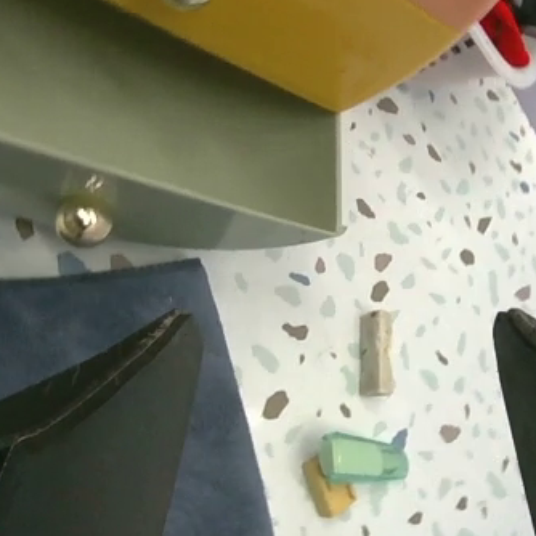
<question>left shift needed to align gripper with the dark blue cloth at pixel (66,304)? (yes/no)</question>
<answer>Yes.</answer>
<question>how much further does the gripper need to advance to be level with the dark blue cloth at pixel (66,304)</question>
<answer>7.9 centimeters.</answer>
